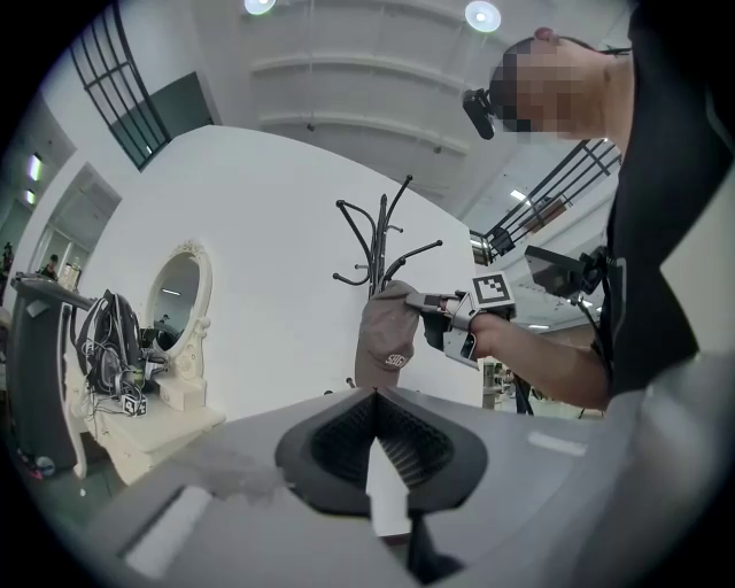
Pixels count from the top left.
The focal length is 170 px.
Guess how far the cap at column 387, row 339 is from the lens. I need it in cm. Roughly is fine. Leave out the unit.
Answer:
35
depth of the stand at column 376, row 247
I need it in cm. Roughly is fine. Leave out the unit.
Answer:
56
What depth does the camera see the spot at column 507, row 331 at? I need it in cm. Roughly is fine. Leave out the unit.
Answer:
23
